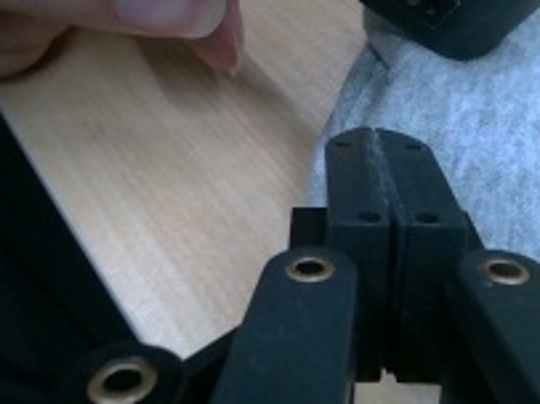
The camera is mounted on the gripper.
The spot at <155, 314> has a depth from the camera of 12 centimetres.
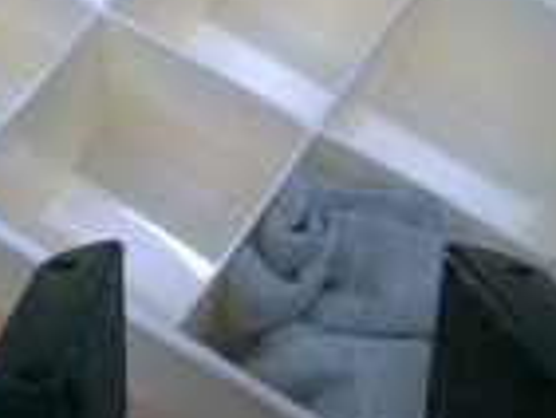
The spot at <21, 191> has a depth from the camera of 21 centimetres.
